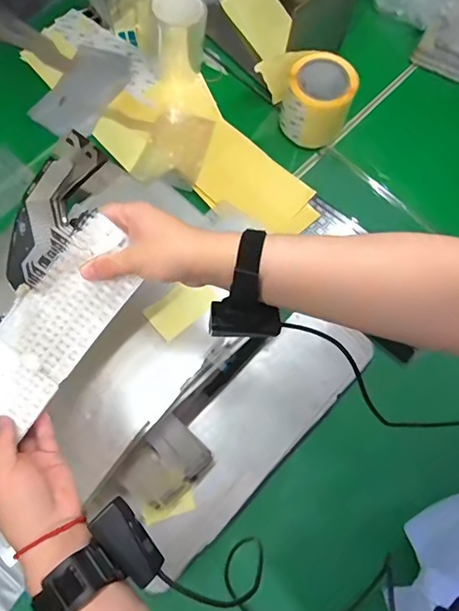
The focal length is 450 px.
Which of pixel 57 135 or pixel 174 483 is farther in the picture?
pixel 57 135

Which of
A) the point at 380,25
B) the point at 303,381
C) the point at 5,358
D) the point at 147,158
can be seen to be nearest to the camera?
the point at 5,358

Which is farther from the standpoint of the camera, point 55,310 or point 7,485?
point 55,310

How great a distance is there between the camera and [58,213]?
409 mm

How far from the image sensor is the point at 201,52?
2.777ft

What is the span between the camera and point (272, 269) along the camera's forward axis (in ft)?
1.283

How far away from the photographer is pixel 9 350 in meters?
0.431

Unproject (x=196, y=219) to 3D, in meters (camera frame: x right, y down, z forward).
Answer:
(-0.054, -0.137, 0.720)

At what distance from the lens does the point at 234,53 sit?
998mm

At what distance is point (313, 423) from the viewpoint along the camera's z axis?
0.646 m

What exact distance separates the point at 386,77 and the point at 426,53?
83 mm

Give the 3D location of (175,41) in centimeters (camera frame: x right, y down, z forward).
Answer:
(-9.6, -46.1, 79.0)

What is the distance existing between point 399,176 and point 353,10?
1.378 ft

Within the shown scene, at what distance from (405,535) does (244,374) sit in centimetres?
28.9

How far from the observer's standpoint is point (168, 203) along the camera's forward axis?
715mm

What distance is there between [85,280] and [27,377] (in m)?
0.113

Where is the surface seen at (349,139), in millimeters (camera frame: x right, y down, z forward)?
(303, -421, 1171)

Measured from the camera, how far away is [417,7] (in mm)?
900

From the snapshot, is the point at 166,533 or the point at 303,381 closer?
the point at 166,533

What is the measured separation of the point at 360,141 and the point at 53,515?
43.05 inches

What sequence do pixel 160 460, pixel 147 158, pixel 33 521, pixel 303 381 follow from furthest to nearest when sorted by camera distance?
1. pixel 147 158
2. pixel 303 381
3. pixel 160 460
4. pixel 33 521

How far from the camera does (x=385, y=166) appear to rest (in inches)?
46.62

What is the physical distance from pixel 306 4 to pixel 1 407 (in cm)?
98.0
